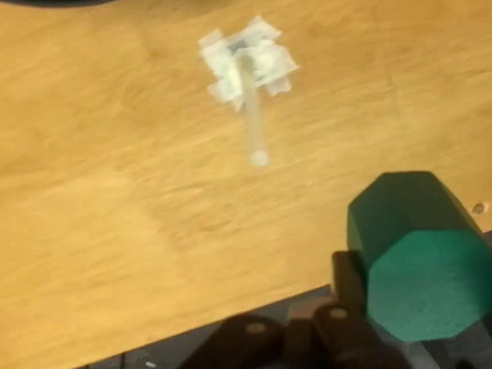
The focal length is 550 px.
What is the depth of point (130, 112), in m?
0.307
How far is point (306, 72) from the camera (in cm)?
30.9
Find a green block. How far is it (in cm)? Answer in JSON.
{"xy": [429, 260], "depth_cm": 14.5}
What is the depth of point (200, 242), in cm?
36.7
